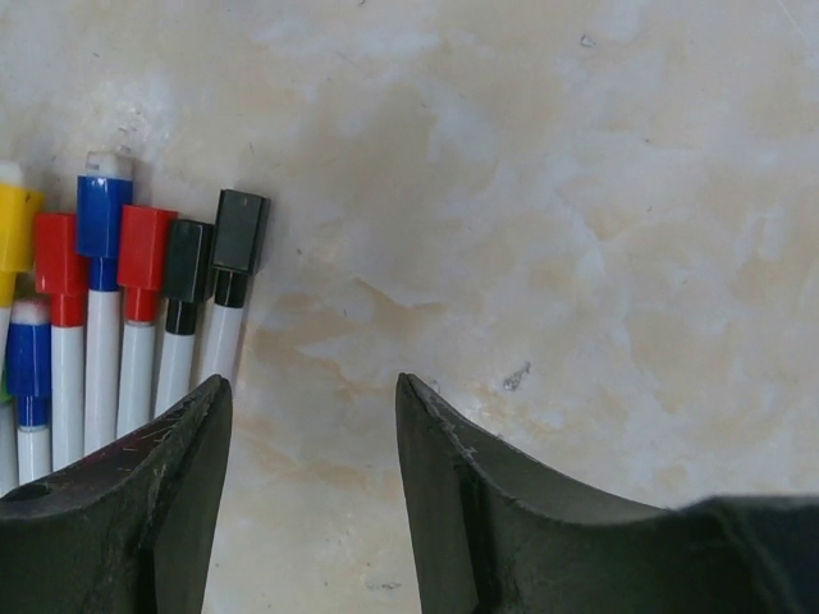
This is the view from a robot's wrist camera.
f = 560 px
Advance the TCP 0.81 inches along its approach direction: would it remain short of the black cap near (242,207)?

Yes

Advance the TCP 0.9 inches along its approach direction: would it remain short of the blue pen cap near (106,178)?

Yes

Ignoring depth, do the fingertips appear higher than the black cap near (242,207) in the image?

No

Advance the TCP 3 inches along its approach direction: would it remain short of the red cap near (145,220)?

No

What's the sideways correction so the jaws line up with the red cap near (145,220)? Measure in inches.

left 1.9

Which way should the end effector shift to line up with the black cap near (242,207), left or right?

left

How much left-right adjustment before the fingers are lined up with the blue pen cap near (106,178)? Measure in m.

left 0.058

